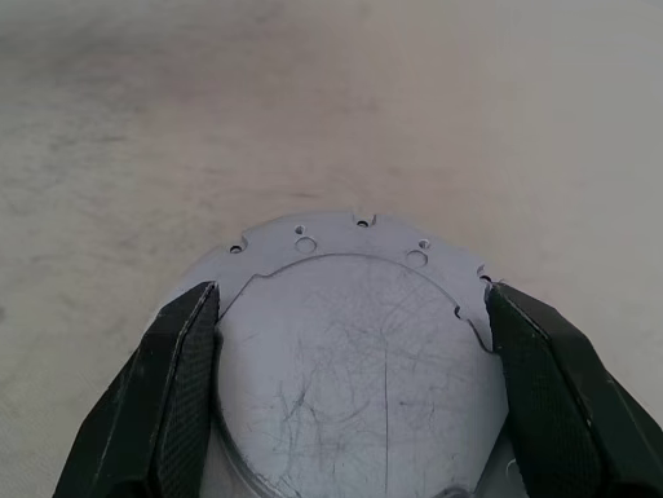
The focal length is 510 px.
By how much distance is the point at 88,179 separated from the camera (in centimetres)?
15.7

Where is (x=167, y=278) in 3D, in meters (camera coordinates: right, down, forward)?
(-0.045, 0.008, 0.136)

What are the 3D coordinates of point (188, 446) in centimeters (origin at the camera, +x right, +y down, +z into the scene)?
(-2.1, 2.9, 7.6)

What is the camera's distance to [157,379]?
72mm

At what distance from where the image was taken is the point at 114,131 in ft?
0.565

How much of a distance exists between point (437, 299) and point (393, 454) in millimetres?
33

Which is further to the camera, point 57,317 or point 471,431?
point 57,317

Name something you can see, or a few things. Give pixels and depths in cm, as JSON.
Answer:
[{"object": "lid", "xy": [356, 406], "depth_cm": 9.0}, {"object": "round silver-grey motor housing", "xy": [337, 232], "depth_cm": 11.8}]

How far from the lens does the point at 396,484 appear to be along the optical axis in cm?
8.3

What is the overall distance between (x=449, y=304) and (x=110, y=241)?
0.095m

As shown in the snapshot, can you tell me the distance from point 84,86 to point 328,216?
12.8 centimetres

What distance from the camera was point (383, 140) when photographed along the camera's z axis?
0.175 meters

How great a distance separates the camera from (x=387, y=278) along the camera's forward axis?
0.108 meters

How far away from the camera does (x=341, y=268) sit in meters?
0.110

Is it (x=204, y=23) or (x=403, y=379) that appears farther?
(x=204, y=23)

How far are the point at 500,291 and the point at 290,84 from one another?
128mm

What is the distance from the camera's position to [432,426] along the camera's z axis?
89mm

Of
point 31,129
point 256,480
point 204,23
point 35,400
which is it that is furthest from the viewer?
point 204,23
